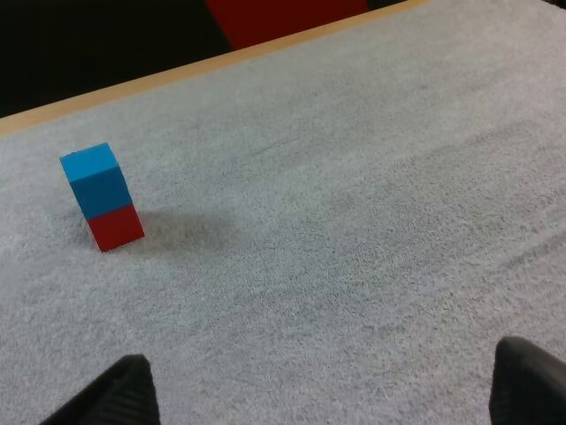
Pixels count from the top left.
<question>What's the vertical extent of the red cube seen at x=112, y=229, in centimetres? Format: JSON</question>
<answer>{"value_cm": 3.2}</answer>
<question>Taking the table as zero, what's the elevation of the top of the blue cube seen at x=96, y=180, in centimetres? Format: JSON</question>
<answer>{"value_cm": 7.8}</answer>
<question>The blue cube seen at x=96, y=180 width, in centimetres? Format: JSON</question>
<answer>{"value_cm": 3.8}</answer>
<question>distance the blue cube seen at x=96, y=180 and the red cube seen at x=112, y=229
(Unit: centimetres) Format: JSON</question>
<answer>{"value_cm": 5.2}</answer>
